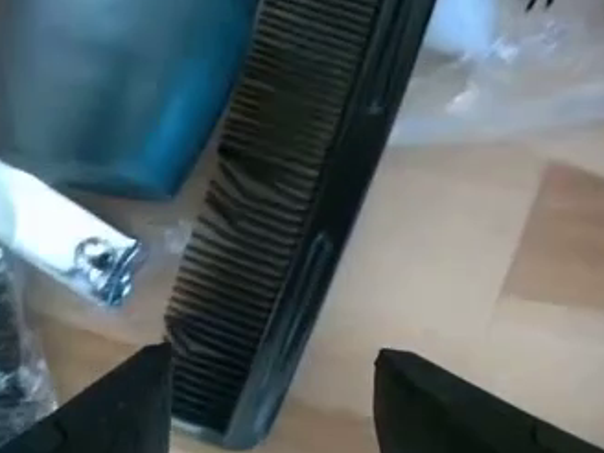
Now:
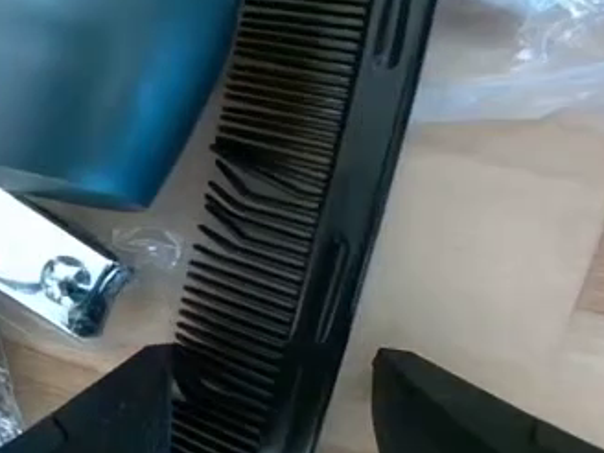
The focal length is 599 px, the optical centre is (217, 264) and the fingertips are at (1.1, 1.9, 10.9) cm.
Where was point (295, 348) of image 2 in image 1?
[276, 320]
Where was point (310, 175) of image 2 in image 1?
[299, 182]
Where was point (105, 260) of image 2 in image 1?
[129, 241]
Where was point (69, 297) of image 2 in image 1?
[97, 270]
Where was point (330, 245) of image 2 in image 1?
[314, 236]
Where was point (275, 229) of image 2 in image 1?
[265, 224]
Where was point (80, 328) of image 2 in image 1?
[104, 296]
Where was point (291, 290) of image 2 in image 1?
[277, 274]
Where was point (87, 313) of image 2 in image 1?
[111, 284]
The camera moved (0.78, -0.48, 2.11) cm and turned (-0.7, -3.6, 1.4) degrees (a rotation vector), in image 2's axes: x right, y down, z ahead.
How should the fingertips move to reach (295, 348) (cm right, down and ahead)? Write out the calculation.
In image 1: (276, 320)
Lens distortion: small
Without the rotation = (276, 320) rotated by (0.7, 3.6, -1.4) degrees = (315, 311)
Parallax in y = 311 - 348 = -37 px
Pixels from centre = 311 - 264 = 47 px
Depth = (focal length · move down - pixels from centre · move ahead) / parallax = (599 · (-0.48) - 47 · 2.11) / (-37) = (-287.52 - 99.17) / (-37) = -386.69 / (-37) = 10.5 cm
Right of the camera = (x - centre x) · depth / focal length = (295 - 217) · 10.5 / 599 = 1.4 cm
Down from the camera = (y - centre y) · depth / focal length = (348 - 264) · 10.5 / 599 = 1.5 cm
Offset = (right, down, depth) - fingertips = (1.4, 1.5, 10.5) - (1.1, 1.9, 10.9) = (0.3, -0.4, -0.4) cm
Between the fingers? yes
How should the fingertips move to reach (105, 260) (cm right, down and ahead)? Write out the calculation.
In image 1: (129, 241)
Lens distortion: small
Without the rotation = (129, 241) rotated by (0.7, 3.6, -1.4) degrees = (166, 236)
Parallax in x = 166 - 105 = 61 px
Pixels from centre = 166 - 217 = -51 px
Depth = (focal length · move right - pixels from centre · move ahead) / parallax = (599 · 0.78 - (-51) · 2.11) / 61 = (467.22 - (-107.61)) / 61 = 574.83 / 61 = 9.4 cm
Right of the camera = (x - centre x) · depth / focal length = (105 - 217) · 9.4 / 599 = -1.8 cm
Down from the camera = (y - centre y) · depth / focal length = (260 - 264) · 9.4 / 599 = -0.1 cm
Offset = (right, down, depth) - fingertips = (-1.8, -0.1, 9.4) - (1.1, 1.9, 10.9) = (-2.9, -2.0, -1.5) cm
Between the fingers? no
